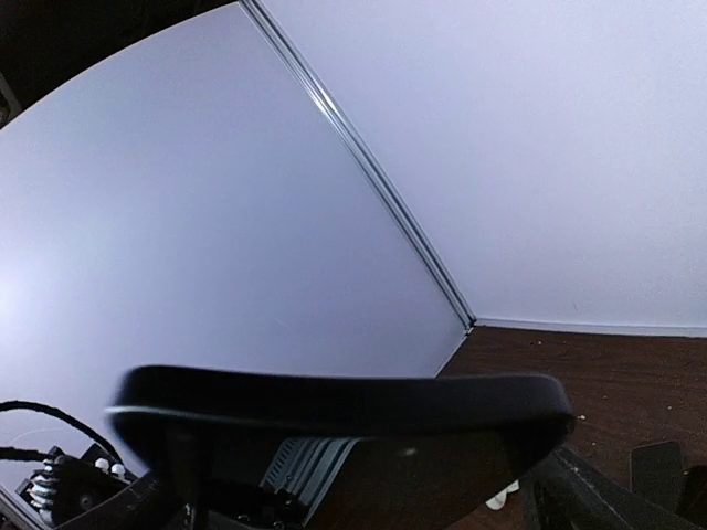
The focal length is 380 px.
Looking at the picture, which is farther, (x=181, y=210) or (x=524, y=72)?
(x=181, y=210)

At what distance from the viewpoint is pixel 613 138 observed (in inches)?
15.88

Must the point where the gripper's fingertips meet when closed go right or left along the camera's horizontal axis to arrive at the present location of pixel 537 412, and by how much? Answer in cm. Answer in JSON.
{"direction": "right", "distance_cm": 2.3}

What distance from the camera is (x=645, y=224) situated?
0.432 meters

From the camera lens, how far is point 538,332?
690 millimetres

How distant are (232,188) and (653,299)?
30.13 inches

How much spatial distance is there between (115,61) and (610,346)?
1049 millimetres

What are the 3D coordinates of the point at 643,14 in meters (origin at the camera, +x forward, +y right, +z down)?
(0.274, 0.324, -0.283)

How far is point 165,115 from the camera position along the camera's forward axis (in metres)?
0.598

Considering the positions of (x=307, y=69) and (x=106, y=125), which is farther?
(x=307, y=69)

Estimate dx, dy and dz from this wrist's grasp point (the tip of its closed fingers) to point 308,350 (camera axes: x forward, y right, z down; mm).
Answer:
(620, -100, 116)

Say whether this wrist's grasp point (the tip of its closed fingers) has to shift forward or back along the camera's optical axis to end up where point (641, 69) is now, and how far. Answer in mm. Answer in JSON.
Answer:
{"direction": "forward", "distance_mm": 226}

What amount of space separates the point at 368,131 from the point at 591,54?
19.11 inches

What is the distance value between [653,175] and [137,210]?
2.631 ft

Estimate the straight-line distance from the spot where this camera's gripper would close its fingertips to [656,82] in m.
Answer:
0.498

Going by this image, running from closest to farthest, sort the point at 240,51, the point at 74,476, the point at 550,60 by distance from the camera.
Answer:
the point at 74,476 → the point at 550,60 → the point at 240,51

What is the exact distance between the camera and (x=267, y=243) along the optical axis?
0.688 m

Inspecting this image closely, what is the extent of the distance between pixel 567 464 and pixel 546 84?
509 mm

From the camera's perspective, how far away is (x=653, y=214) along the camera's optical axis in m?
0.414

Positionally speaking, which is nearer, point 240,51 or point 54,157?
point 54,157

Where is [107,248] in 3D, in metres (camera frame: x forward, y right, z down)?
(0.539, -0.427, -0.024)

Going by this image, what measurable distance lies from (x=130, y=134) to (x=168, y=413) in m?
0.702

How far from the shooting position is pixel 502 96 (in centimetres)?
49.6

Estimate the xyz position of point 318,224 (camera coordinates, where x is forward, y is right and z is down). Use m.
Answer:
(0.745, -0.081, -0.076)

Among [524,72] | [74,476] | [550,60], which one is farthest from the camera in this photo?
[524,72]

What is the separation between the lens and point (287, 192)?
0.716 m

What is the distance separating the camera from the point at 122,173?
0.557 meters
